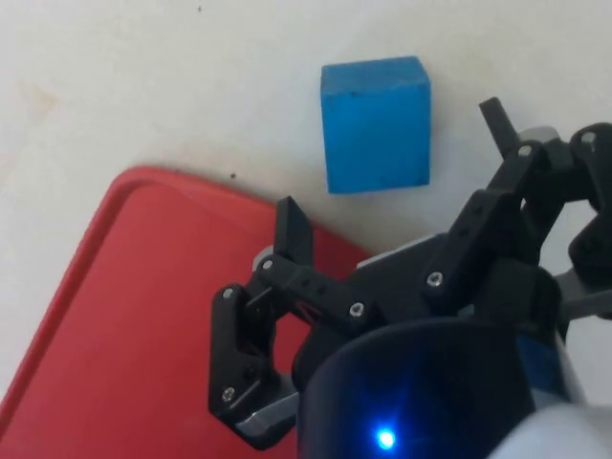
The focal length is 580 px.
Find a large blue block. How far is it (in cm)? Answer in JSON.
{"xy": [375, 100], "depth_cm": 25.4}
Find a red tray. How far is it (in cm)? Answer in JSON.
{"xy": [111, 380], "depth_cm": 40.8}
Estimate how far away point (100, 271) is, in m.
0.36
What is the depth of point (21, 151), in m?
0.33
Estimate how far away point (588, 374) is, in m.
0.40
